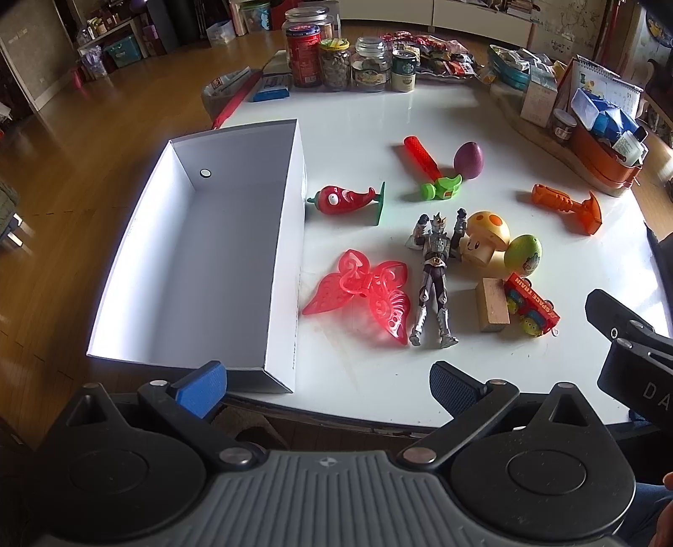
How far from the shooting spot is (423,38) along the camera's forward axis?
23.70 inches

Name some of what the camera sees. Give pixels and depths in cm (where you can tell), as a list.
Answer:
- red train (530, 303): 32.2 cm
- green egg (523, 255): 33.3 cm
- orange hammer (568, 206): 40.2 cm
- purple egg (467, 159): 41.9 cm
- empty white box (290, 253)
- mushroom (483, 238): 35.5 cm

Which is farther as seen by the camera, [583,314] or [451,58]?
[451,58]

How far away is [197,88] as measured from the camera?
1.308 m

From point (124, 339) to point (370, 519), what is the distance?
1.243 ft

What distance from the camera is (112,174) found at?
103.7 cm

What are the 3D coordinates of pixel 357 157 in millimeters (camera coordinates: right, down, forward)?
(47, -227, 496)

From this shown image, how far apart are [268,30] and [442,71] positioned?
1.956m

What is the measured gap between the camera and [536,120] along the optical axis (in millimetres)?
474

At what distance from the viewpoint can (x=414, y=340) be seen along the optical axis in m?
0.333

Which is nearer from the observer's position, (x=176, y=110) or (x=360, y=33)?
(x=176, y=110)

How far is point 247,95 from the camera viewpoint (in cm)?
64.2

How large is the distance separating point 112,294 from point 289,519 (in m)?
0.354

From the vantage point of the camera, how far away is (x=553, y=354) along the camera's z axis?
323 millimetres

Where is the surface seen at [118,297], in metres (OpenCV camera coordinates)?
(-0.249, 0.007, 0.310)

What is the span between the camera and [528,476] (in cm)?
4.6

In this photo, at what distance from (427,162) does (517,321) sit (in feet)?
0.927

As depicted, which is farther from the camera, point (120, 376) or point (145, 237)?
point (120, 376)
